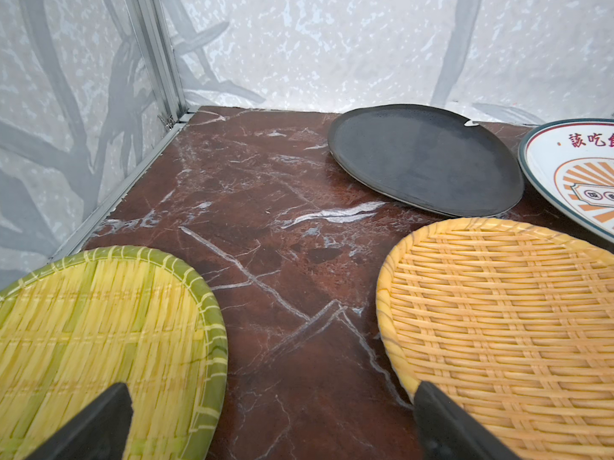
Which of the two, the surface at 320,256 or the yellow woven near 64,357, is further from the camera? The surface at 320,256
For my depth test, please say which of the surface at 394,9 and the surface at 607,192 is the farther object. The surface at 394,9
